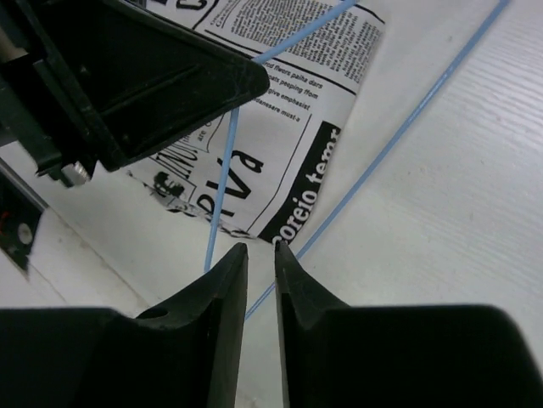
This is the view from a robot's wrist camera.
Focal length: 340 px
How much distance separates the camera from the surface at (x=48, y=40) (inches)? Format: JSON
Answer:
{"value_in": 4}
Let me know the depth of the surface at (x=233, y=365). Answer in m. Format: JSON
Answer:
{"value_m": 0.10}
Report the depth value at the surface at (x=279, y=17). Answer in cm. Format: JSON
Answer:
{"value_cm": 25}
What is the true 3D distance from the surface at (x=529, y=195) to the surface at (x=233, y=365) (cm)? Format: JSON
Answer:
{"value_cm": 21}
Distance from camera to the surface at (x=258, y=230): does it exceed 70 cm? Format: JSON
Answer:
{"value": false}
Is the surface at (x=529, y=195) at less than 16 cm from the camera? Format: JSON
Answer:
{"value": false}
